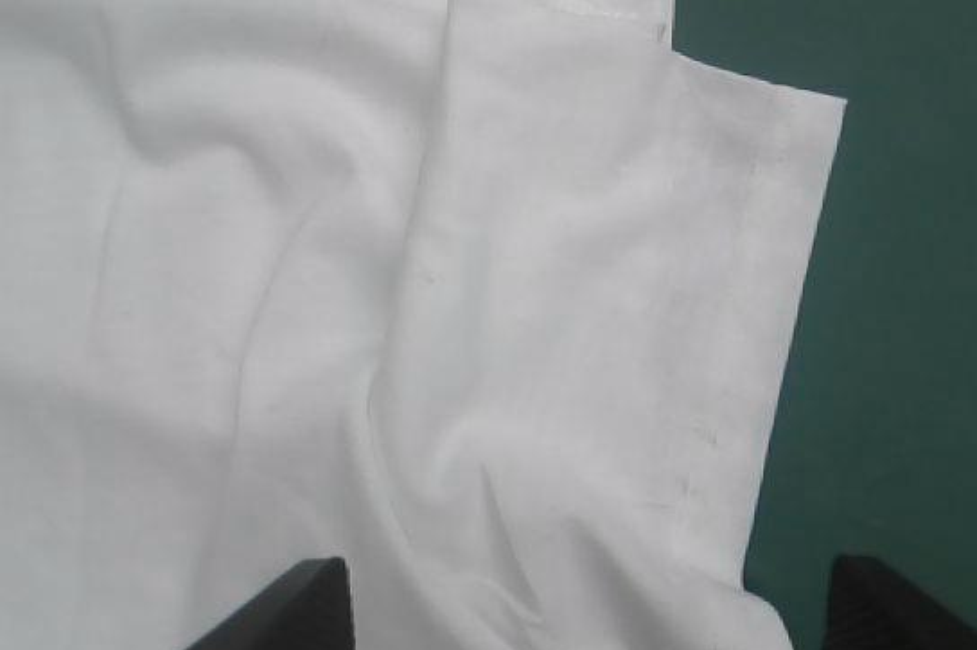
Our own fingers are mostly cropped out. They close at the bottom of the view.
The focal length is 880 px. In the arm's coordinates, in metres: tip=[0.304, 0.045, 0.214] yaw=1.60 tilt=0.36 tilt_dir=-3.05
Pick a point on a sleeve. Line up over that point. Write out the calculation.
Sleeve: at (737, 358)
Going straight down, the gripper lands at: (587, 499)
Gap right in the picture ≈ 0.043 m
Gap up in the picture ≈ 0.042 m
Picture right, in the arm's axes = (cos(yaw), sin(yaw)) = (cos(1.60), sin(1.60)) = (-0.029, 1.000)
Picture up, in the arm's axes = (-sin(yaw), cos(yaw)) = (-1.000, -0.029)
Move = gap right × picture right + gap up × picture up = 0.043 × (-0.029, 1.000) + 0.042 × (-1.000, -0.029) = (-0.043, 0.042) m
Goal = tip + move = (0.304, 0.045) + (-0.043, 0.042) = (0.261, 0.087) m
Length of the move = √((-0.043)² + 0.042²) = 0.060 m
Lined up before moving (within 0.02 m)? 0.060 ≥ 0.02, so no
